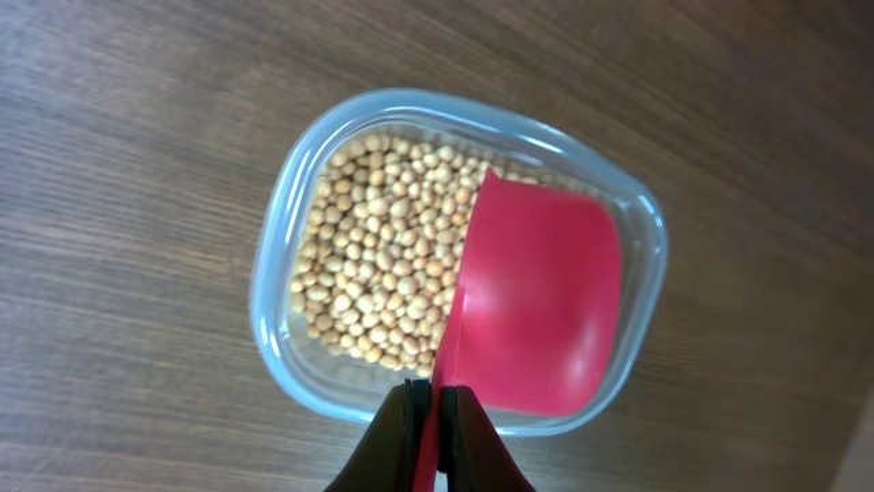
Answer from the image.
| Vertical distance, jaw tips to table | 13 cm |
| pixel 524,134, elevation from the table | 7 cm |
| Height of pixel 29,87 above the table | 0 cm |
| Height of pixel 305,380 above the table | 7 cm |
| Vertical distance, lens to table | 21 cm |
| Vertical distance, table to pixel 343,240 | 5 cm |
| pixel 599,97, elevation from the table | 0 cm |
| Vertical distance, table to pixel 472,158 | 5 cm |
